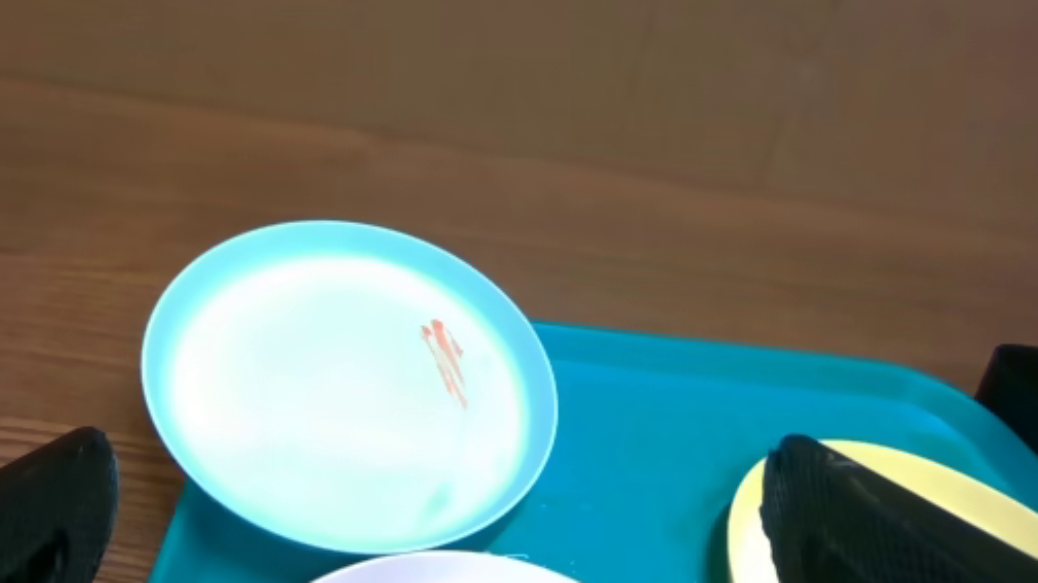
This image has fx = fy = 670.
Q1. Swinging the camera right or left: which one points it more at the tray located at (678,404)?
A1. Right

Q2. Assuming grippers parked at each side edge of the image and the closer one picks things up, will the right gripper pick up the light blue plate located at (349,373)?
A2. No

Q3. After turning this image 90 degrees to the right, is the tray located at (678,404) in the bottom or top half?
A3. Bottom

